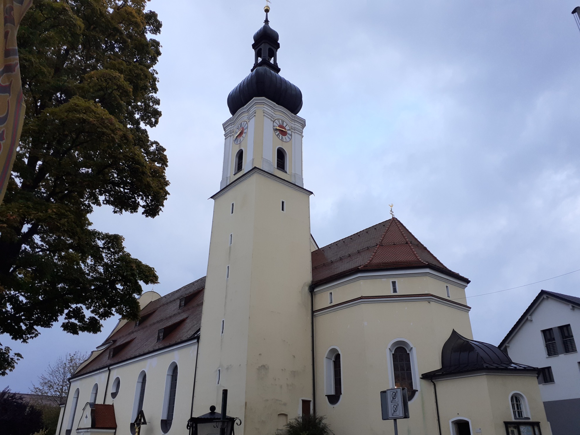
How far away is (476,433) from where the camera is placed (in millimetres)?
13758

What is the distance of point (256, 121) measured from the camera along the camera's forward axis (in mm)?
22500

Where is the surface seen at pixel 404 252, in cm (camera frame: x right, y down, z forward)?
(474, 146, 1833)

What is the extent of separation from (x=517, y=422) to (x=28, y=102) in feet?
51.9

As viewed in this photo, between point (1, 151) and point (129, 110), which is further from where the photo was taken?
point (129, 110)

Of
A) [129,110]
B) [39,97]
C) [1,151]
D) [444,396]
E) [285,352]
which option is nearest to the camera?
[1,151]

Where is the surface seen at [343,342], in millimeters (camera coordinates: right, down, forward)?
(2131, 4975, 17594)

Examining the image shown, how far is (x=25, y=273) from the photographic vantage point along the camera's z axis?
7.59m

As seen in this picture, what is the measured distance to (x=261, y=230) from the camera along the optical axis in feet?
63.7

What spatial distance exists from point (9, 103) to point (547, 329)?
25.5 metres

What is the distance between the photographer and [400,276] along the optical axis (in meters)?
17.5

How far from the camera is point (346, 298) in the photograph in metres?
18.2

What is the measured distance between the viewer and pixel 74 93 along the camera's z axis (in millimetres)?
9148

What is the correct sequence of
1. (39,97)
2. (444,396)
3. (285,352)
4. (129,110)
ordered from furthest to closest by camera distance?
(285,352) > (444,396) > (129,110) > (39,97)

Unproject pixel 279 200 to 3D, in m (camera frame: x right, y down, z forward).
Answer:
(-0.51, -0.79, 20.98)

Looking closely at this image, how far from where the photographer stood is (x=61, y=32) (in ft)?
28.4

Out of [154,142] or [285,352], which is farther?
[285,352]

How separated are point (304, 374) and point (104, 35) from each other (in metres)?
14.2

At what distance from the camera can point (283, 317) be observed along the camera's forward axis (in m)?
18.5

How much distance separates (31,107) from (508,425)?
15460 millimetres

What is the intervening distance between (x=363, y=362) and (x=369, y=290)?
2.77 meters

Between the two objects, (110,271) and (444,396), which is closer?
(110,271)

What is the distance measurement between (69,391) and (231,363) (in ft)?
63.8
